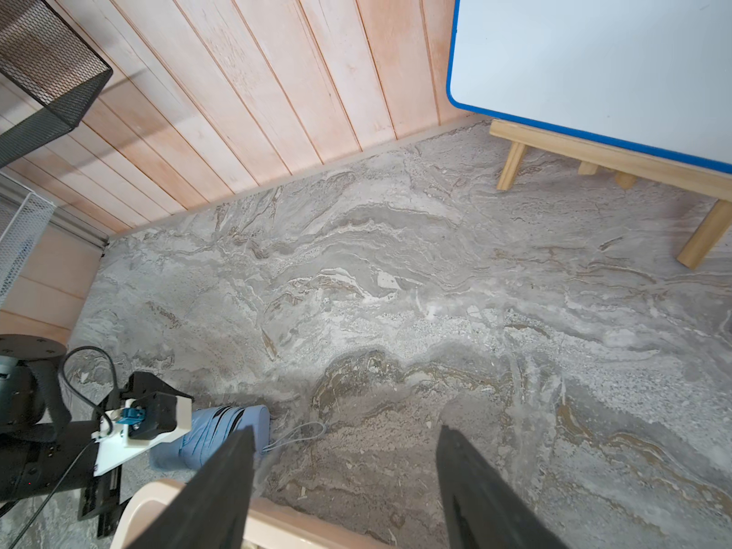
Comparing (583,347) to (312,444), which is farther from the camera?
(312,444)

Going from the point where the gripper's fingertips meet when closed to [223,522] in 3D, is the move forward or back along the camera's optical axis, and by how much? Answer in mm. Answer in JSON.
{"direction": "back", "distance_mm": 21}

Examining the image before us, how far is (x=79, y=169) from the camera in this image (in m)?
0.571

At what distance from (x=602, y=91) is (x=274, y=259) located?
43.7 centimetres

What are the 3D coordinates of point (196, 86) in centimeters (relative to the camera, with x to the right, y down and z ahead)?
(-25.8, -26.6, 44.7)

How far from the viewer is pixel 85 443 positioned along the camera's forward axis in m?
0.273

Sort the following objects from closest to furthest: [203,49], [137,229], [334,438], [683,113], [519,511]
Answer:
[519,511], [683,113], [334,438], [203,49], [137,229]

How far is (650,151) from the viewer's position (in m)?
0.264

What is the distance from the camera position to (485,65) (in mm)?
329

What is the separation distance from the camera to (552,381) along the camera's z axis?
1.000ft

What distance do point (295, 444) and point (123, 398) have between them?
0.196 meters

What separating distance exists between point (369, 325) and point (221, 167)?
1.365 feet

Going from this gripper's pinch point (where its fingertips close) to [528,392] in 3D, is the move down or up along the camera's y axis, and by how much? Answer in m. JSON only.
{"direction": "down", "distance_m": 0.057}

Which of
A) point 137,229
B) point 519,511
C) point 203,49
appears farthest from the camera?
point 137,229

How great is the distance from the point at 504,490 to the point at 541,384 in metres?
0.280

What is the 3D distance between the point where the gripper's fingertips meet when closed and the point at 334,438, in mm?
285

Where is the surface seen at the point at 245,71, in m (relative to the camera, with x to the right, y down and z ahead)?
(-0.175, -0.274, 0.431)

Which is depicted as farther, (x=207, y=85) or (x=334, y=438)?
(x=207, y=85)

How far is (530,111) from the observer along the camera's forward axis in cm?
31.8

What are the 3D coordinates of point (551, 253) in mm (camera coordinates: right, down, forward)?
(204, -22, 352)

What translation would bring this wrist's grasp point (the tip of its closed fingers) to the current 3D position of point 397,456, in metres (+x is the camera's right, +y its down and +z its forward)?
(0.037, 0.126, 0.226)

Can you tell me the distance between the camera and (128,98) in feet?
1.508

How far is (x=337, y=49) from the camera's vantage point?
0.409 meters

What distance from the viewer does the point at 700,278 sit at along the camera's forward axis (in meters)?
0.300

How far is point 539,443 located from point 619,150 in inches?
9.80

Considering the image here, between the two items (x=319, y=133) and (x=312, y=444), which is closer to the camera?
(x=312, y=444)

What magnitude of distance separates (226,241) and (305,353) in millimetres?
284
